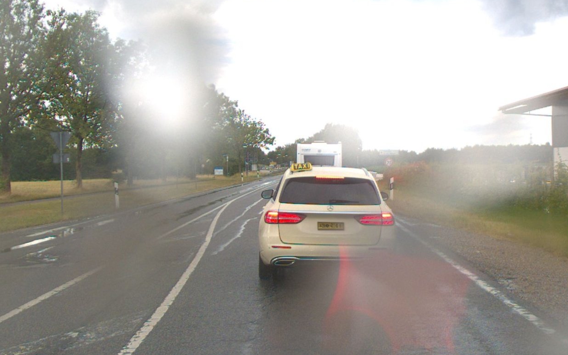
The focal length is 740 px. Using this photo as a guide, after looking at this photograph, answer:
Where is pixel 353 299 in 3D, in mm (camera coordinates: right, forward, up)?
(819, 8690, -1366)

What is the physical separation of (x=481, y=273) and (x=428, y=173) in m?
40.7

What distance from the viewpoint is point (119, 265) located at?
11399mm

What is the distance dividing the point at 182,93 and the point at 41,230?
51.3 meters

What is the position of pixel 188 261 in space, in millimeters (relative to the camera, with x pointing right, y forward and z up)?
(-1506, 11850, -1262)

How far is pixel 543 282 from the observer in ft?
32.6

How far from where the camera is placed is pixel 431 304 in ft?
27.2

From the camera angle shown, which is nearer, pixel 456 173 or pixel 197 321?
pixel 197 321

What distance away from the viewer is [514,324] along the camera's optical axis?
7172 mm

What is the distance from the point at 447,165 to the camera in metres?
44.4

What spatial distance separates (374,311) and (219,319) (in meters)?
2.10

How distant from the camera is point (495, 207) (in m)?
29.4

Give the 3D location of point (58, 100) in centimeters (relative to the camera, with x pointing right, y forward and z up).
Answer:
(-1328, 4458, 433)

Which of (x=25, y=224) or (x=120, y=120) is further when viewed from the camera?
(x=120, y=120)

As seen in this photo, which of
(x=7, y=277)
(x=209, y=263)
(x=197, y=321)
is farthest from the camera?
(x=209, y=263)

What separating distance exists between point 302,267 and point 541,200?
19005 millimetres

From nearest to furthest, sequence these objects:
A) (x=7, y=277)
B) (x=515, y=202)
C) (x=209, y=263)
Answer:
1. (x=7, y=277)
2. (x=209, y=263)
3. (x=515, y=202)

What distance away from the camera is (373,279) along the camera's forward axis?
903 cm

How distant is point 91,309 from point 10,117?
3605 cm

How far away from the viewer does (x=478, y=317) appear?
294 inches

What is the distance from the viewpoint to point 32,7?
40873 millimetres

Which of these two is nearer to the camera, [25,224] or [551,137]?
[25,224]

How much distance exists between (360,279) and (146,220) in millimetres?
13534
